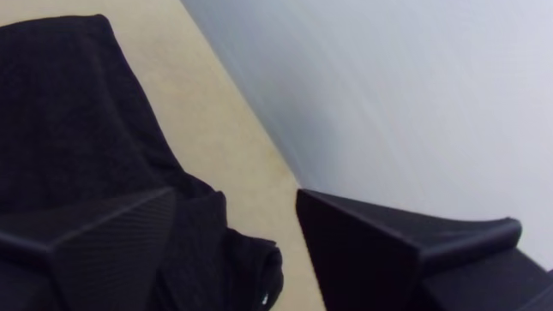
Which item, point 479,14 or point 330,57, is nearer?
point 479,14

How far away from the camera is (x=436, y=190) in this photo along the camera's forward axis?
428 mm

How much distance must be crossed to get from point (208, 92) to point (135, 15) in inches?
5.73

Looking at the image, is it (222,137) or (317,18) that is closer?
(222,137)

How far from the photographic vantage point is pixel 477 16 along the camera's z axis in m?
0.31

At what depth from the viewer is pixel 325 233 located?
0.09 meters

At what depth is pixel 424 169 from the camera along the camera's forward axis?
1.409ft

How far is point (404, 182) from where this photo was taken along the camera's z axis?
45.3 cm

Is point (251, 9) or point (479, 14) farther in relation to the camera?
point (251, 9)

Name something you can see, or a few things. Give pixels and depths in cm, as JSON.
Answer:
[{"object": "shirt", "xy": [24, 113], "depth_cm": 17.2}]

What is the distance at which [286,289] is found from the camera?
0.30 metres

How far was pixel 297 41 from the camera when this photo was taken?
465mm

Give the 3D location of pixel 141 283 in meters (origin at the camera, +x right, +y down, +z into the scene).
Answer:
(-0.038, 0.039, 0.074)

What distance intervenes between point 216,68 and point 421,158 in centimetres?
34.0

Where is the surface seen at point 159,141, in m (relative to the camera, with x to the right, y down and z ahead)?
(-0.107, -0.011, 0.257)

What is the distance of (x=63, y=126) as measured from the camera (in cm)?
19.6

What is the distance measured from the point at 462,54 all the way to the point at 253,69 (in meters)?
0.36

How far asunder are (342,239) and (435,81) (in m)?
0.40
